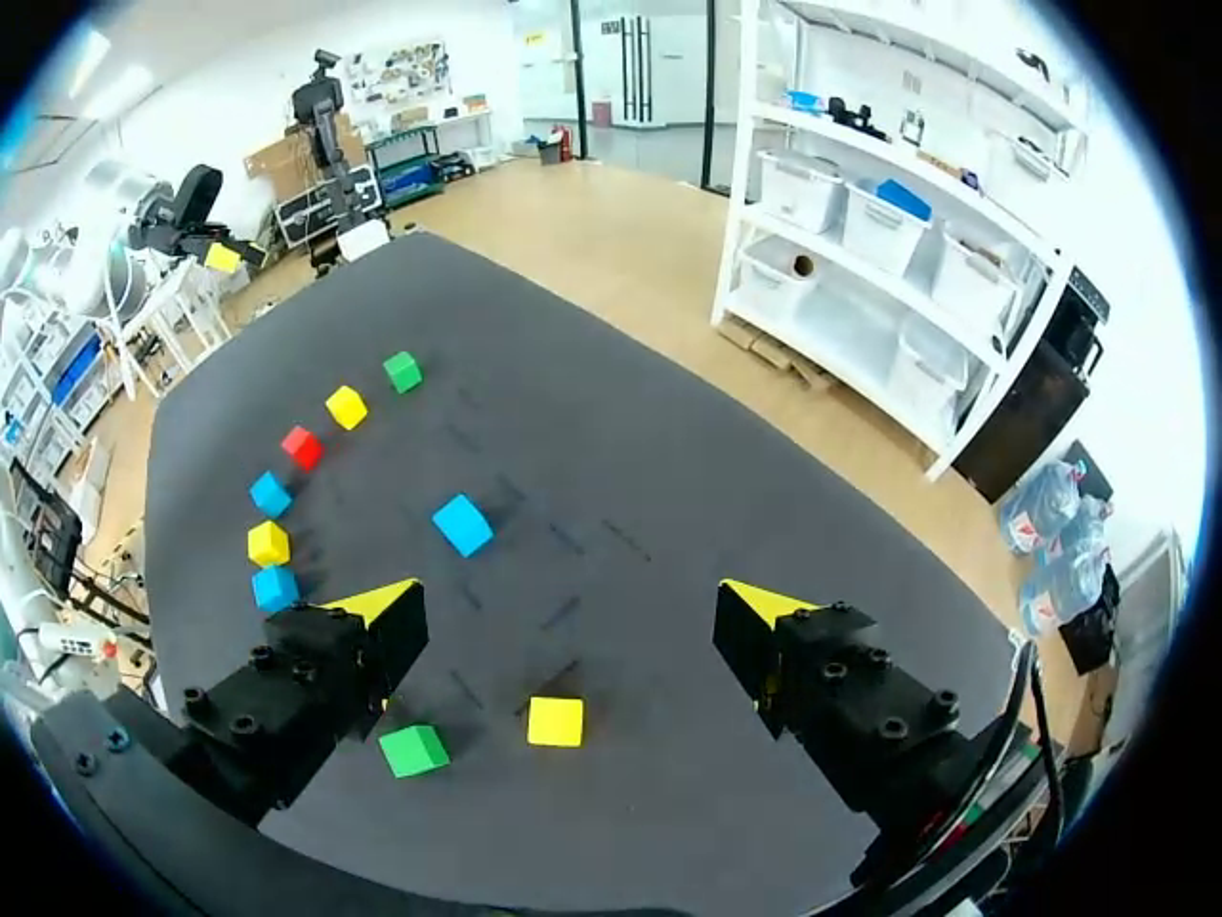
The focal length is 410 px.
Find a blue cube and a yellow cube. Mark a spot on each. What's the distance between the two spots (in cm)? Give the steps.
Blue cube: at (461, 522), depth ≈ 28.1 cm
Yellow cube: at (556, 719), depth ≈ 19.5 cm
Gap across the image ≈ 12.6 cm
Depth gap = 28.1 − 19.5 = 8.6 cm
Straight-line distance = √(gap across the image² + depth gap²) = √(12.6² + 8.6²) = 15.3 cm
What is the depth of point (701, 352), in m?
1.488
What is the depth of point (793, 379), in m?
1.386
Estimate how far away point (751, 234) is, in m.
1.314
